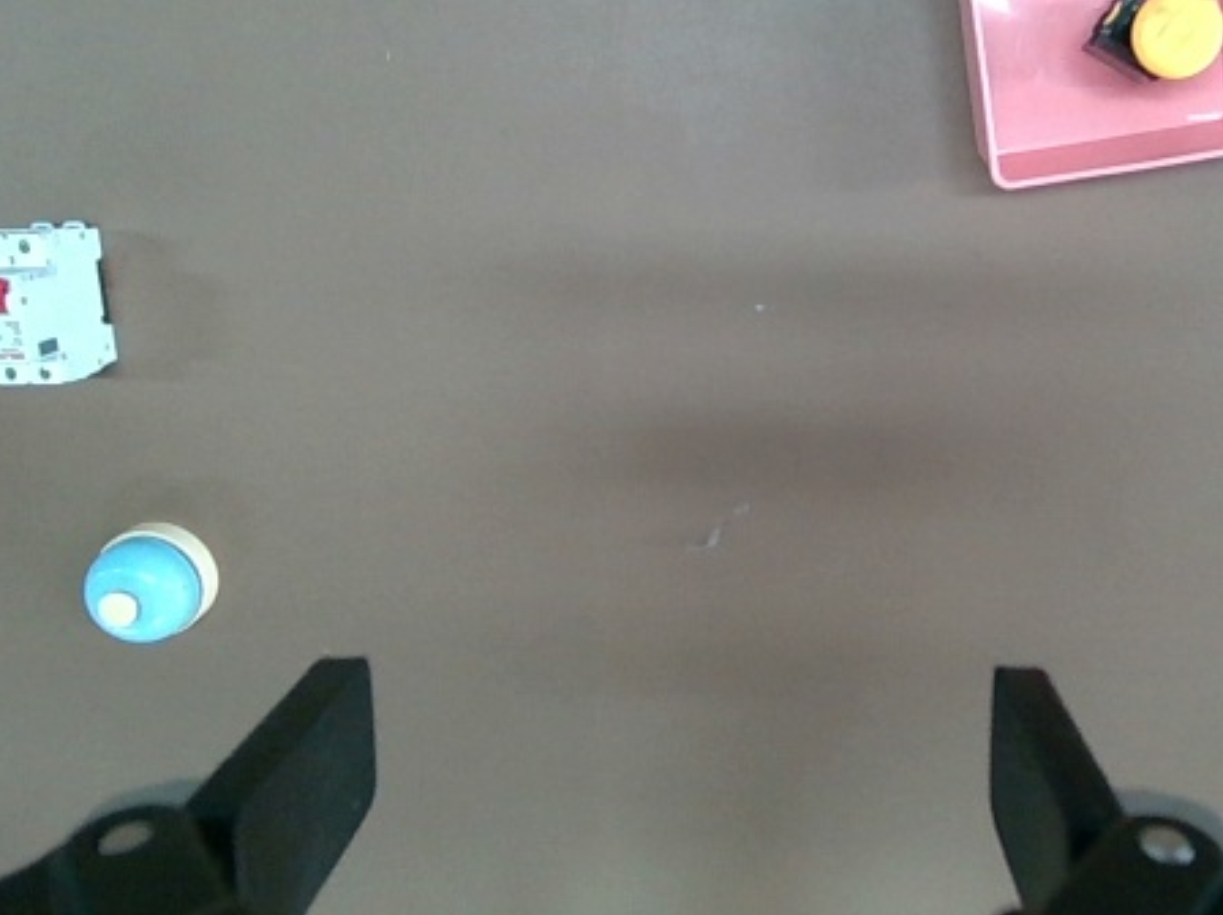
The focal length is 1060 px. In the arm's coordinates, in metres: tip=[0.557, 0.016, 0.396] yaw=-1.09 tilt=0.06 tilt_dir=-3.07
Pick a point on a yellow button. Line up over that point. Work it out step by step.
Yellow button: pixel (1175, 34)
Going straight down, the gripper lands at: (751, 293)
Offset right in the image ≈ 0.186 m
Offset up in the image ≈ 0.124 m
Image right, in the arm's axes = (cos(yaw), sin(yaw)) = (cos(-1.09), sin(-1.09)) = (0.462, -0.887)
Image up, in the arm's axes = (-sin(yaw), cos(yaw)) = (0.887, 0.462)
Move = offset right × image right + offset up × image up = 0.186 × (0.462, -0.887) + 0.124 × (0.887, 0.462) = (0.196, -0.108) m
Target = tip + move = (0.557, 0.016) + (0.196, -0.108) = (0.753, -0.092) m
Distance to move = √(0.196² + (-0.108)²) = 0.224 m
Lined up to begin with (within 0.02 m)? 0.224 ≥ 0.02, so no
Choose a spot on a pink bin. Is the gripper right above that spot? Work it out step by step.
Pink bin: pixel (1060, 115)
Going straight down, the gripper lands at: (751, 293)
Offset right in the image ≈ 0.159 m
Offset up in the image ≈ 0.090 m
Image right, in the arm's axes = (cos(yaw), sin(yaw)) = (cos(-1.09), sin(-1.09)) = (0.462, -0.887)
Image up, in the arm's axes = (-sin(yaw), cos(yaw)) = (0.887, 0.462)
Move = offset right × image right + offset up × image up = 0.159 × (0.462, -0.887) + 0.090 × (0.887, 0.462) = (0.153, -0.099) m
Target = tip + move = (0.557, 0.016) + (0.153, -0.099) = (0.710, -0.083) m
Distance to move = √(0.153² + (-0.099)²) = 0.182 m
Lined up (within 0.02 m)? 0.182 ≥ 0.02, so no
